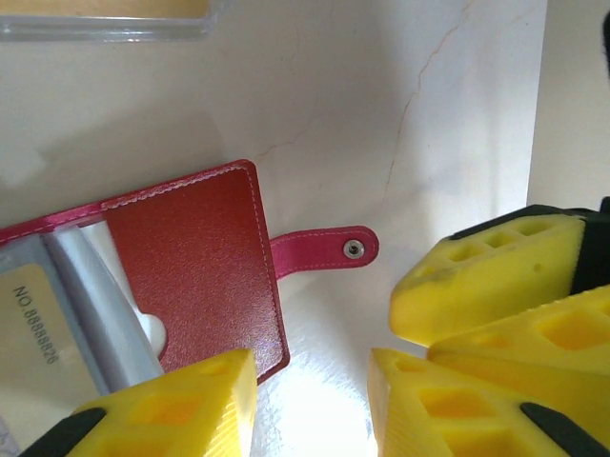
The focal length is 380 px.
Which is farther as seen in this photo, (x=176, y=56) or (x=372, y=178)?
(x=372, y=178)

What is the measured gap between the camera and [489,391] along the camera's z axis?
0.068 metres

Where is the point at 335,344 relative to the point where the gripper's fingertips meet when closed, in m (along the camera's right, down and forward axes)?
(0.016, 0.035, 0.131)

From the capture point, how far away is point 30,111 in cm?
10.0

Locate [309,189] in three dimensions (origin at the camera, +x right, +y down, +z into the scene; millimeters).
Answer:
(2, -19, 184)

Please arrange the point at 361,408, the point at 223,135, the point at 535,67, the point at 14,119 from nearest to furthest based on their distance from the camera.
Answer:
the point at 14,119, the point at 223,135, the point at 361,408, the point at 535,67

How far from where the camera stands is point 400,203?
250 millimetres

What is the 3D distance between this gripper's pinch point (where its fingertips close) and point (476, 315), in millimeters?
55

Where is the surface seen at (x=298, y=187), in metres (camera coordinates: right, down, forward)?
(-0.003, -0.019, 0.178)

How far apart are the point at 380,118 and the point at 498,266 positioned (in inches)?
5.14

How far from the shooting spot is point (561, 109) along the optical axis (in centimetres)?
46.7

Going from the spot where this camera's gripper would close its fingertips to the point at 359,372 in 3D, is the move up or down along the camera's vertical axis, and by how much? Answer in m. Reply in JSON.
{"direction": "down", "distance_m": 0.063}

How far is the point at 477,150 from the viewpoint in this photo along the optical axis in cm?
32.7

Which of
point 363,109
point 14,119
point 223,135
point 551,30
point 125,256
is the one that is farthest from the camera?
point 551,30

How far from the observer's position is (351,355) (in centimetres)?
24.1

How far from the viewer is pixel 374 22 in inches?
7.72

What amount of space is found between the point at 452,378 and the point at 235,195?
10.0 centimetres

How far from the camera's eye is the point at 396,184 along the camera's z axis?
9.50 inches

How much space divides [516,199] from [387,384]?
0.439m

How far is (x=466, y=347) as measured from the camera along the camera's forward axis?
79mm

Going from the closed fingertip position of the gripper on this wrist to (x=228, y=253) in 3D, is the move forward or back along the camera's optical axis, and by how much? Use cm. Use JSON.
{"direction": "forward", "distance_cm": 5.4}

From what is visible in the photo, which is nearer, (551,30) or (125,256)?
(125,256)

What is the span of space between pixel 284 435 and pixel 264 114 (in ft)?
0.558

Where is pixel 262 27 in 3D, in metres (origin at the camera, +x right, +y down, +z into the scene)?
(-0.017, -0.080, 0.148)

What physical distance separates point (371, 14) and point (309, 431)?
0.779ft

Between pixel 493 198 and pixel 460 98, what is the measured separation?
139 mm

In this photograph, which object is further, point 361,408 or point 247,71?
point 361,408
